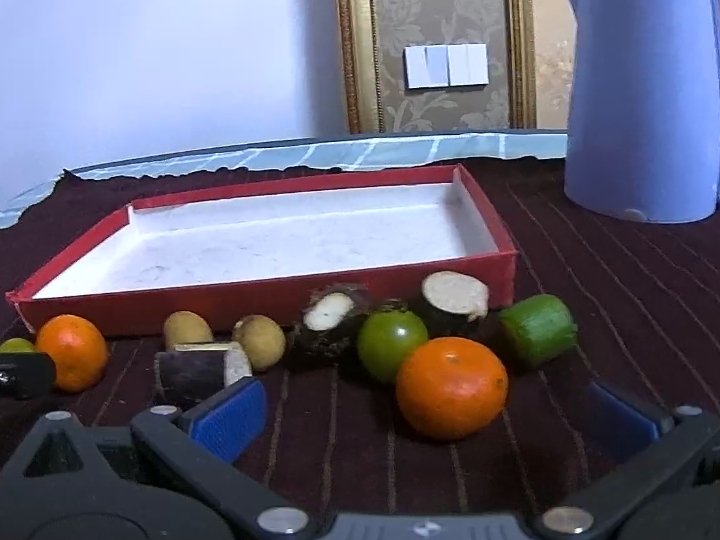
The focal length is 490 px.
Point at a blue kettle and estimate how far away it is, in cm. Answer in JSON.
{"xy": [657, 85], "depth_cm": 32.9}
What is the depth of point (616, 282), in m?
0.278
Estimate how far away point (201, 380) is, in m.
0.183
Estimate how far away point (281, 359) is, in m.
0.233
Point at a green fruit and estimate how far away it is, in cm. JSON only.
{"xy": [391, 342], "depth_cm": 20.1}
